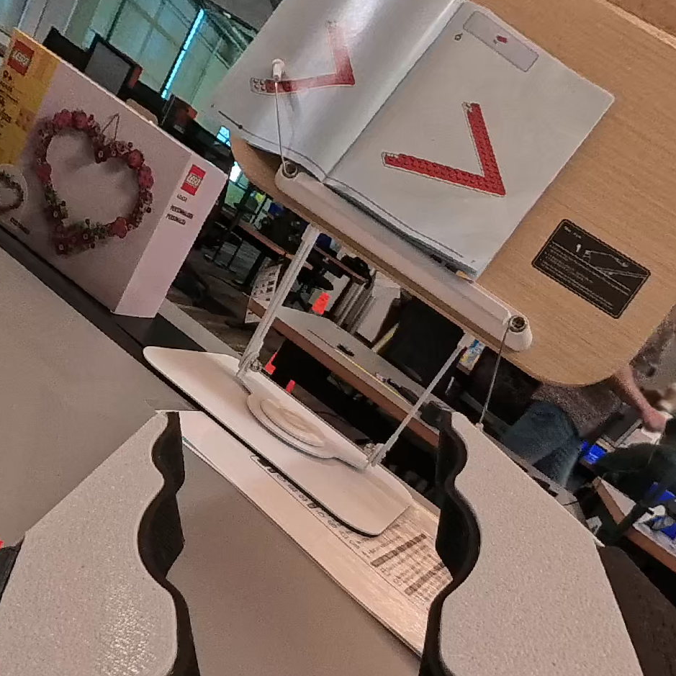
Out of pixel (x=294, y=661) and pixel (x=484, y=221), the one further from the camera is pixel (x=484, y=221).
The estimated distance from pixel (x=484, y=221) to pixel (x=100, y=68) is 385.7 cm.
Measured from the camera, the farther of pixel (x=651, y=48) and pixel (x=100, y=68) is pixel (x=100, y=68).
From the lens, pixel (x=668, y=147) is about 44.5 cm away.
